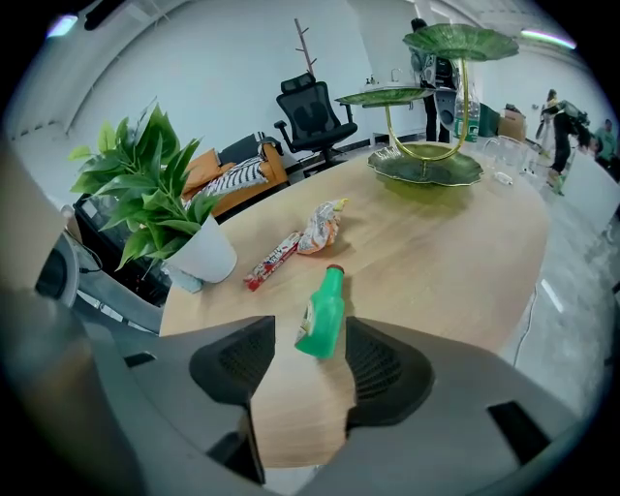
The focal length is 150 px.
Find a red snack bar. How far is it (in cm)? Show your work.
Position in the image: (274, 261)
Edge pixels: (247, 286), (300, 235)
Size in the image = sqrt((300 - 247)**2 + (286 - 235)**2) = 74 px
Real size ~ 11.3 cm
Distance from the camera = focal length * real size / size in the image = 150 * 11.3 / 74 = 22.9 cm
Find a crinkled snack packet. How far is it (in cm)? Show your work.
Position in the image: (320, 225)
Edge pixels: (311, 253), (334, 199)
Size in the image = sqrt((334 - 311)**2 + (253 - 199)**2) = 59 px
Real size ~ 8.2 cm
Distance from the camera = focal length * real size / size in the image = 150 * 8.2 / 59 = 20.8 cm
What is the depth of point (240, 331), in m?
0.067
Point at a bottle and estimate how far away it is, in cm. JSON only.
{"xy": [323, 312], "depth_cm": 12.2}
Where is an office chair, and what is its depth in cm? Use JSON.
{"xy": [315, 116], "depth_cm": 115.6}
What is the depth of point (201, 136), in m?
1.222
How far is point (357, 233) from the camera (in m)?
0.214
